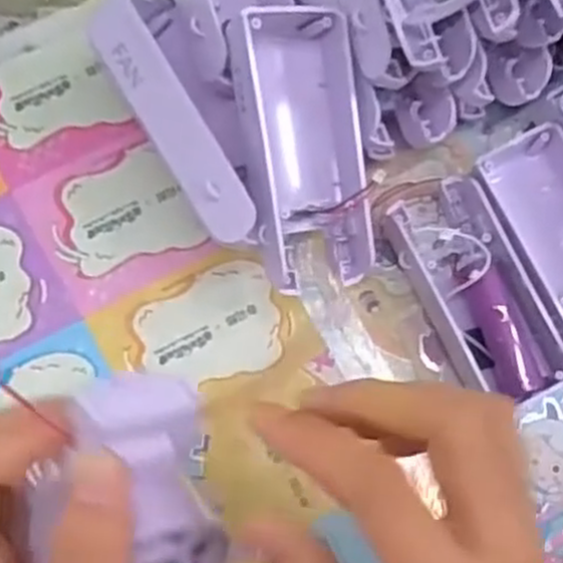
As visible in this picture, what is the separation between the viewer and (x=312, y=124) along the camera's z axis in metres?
0.356

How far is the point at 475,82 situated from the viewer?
1.137 ft

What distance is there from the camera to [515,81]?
14.49 inches

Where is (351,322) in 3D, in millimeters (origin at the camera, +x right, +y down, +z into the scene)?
(34, 21, 371)

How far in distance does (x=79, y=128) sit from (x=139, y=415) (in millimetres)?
203

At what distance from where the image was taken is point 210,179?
12.88 inches

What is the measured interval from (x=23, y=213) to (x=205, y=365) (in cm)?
10.5

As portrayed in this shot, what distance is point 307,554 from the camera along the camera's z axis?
218 millimetres

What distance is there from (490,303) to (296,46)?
13.8 cm

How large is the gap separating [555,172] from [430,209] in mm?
64

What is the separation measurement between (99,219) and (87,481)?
18.7cm

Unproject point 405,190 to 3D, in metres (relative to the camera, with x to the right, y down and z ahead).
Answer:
(0.062, -0.042, 0.386)

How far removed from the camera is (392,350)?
0.366 metres

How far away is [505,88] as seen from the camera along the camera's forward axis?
0.371 meters

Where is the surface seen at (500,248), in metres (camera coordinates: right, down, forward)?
(0.102, -0.015, 0.359)

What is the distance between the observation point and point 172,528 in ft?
0.770

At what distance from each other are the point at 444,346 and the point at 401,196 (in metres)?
0.076

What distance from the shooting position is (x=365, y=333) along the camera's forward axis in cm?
36.9
